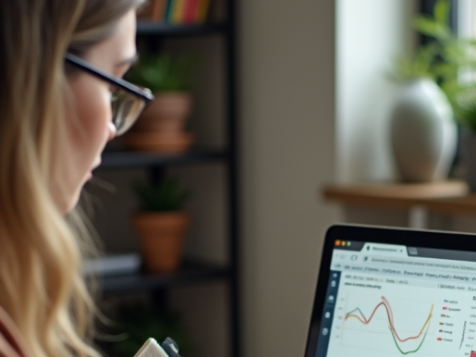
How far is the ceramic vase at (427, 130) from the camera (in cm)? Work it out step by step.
Opposite edges: (423, 78), (423, 182)
Physical span ≈ 25.4 cm
Span in the image = 182 - 78 = 104 px
Focal length ≈ 1070 px
Distance = focal length × physical span / span in the image = 1070 × 25.4 / 104 = 261.3 cm
